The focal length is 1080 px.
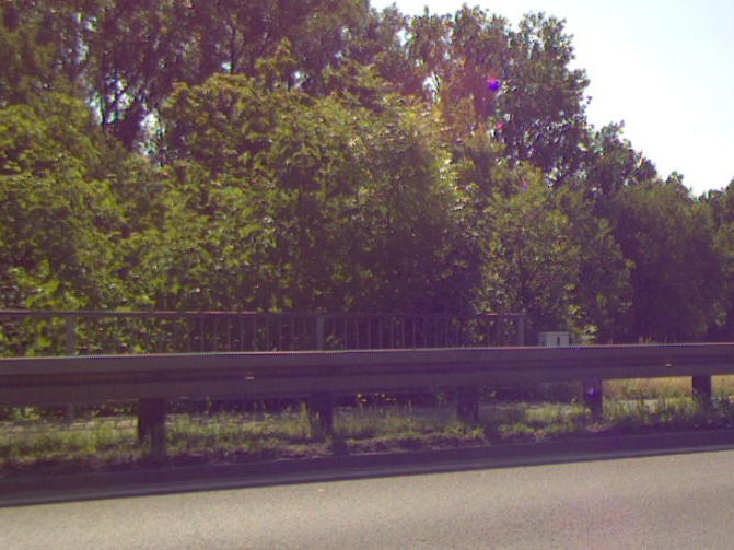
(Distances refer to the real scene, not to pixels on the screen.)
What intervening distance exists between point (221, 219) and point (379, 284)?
2090 millimetres

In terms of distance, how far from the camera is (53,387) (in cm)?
798

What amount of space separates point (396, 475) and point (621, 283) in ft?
195

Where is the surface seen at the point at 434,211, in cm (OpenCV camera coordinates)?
(84, -74, 1304)

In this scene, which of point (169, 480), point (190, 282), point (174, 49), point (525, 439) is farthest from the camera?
point (174, 49)

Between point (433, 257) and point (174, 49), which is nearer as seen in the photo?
point (433, 257)

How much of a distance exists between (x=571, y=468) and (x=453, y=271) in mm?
4502

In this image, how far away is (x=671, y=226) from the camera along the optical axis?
71301 mm

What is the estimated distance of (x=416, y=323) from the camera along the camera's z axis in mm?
12673

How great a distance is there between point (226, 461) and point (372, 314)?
4324mm

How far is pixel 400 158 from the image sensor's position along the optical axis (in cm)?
1230

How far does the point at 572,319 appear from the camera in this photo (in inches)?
536

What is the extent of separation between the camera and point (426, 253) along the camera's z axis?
1278 centimetres

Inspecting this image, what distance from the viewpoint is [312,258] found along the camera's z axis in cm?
1265

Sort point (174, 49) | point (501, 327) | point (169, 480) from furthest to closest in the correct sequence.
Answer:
point (174, 49), point (501, 327), point (169, 480)

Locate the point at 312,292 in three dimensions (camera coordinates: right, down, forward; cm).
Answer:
(-63, 20, 1352)

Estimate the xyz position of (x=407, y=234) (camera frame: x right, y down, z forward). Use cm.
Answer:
(50, -46, 1286)

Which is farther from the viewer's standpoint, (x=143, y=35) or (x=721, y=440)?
(x=143, y=35)

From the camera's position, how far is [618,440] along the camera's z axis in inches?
360

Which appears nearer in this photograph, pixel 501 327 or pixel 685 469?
pixel 685 469

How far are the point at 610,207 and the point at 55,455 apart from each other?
71166mm

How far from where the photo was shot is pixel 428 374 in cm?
905

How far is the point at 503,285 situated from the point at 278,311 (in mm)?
3261
